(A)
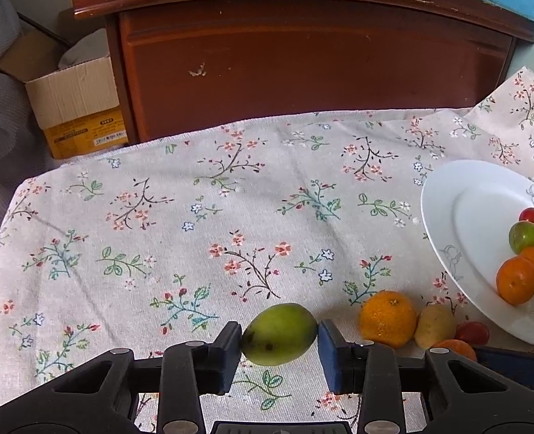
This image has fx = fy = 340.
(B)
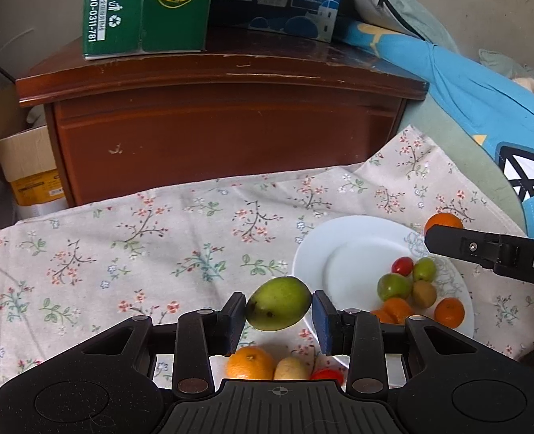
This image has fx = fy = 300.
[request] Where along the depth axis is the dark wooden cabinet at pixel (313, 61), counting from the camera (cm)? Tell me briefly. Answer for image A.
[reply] 29.9 cm, roughly.
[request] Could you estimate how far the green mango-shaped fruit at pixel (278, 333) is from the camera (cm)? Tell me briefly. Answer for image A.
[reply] Looks like 14.4 cm.
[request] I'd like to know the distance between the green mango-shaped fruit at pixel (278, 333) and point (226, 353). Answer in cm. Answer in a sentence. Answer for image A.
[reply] The distance is about 3.7 cm.
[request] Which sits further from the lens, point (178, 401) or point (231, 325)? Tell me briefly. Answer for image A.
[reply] Looks like point (231, 325).
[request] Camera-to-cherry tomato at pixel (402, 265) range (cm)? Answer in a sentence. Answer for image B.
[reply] It's about 28.6 cm away.
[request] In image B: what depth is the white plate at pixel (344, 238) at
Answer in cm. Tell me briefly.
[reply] Around 32.1 cm.
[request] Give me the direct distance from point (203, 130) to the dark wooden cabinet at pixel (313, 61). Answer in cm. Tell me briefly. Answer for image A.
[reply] Approximately 12.3 cm.
